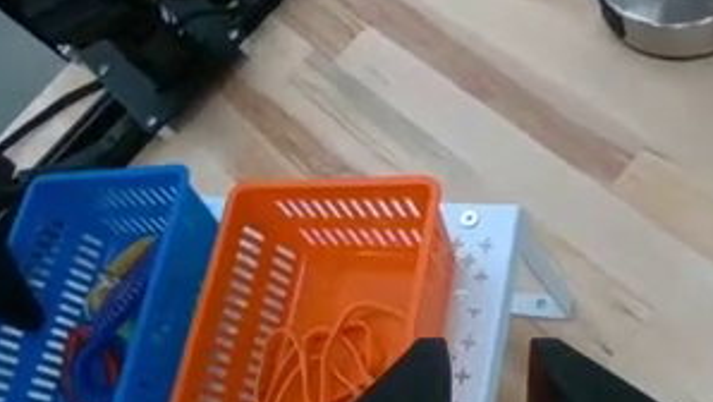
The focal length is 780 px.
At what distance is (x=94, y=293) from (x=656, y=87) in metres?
0.385

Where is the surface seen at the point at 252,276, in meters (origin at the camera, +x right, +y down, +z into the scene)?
(-0.051, 0.038, 0.389)

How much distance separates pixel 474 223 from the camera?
0.384 metres

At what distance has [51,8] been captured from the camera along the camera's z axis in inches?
25.14

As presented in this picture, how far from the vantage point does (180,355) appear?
0.397 metres

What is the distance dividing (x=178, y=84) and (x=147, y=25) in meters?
0.059

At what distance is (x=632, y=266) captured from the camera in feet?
1.566

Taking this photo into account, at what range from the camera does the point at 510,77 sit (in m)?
0.586

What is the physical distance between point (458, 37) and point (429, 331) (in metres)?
0.349

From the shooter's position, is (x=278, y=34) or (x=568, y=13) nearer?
(x=568, y=13)

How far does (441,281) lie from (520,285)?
6.77 inches

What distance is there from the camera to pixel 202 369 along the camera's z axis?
36.0cm

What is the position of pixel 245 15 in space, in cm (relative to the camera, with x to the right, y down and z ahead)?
(-10.1, -17.0, 73.4)

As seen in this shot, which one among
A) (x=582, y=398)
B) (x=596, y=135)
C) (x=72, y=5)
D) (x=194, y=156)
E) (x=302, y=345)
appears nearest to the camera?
(x=582, y=398)

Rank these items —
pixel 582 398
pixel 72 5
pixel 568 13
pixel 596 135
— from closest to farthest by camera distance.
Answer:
pixel 582 398 → pixel 596 135 → pixel 568 13 → pixel 72 5

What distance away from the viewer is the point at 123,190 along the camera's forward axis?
43.1cm

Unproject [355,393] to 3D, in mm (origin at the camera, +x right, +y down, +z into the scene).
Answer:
(0, 92, 366)

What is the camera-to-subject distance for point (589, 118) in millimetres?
539

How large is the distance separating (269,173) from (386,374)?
1.872ft

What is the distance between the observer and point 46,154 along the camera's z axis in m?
0.780

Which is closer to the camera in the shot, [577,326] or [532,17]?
[577,326]

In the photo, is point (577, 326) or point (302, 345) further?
point (577, 326)

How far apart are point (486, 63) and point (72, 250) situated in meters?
0.331
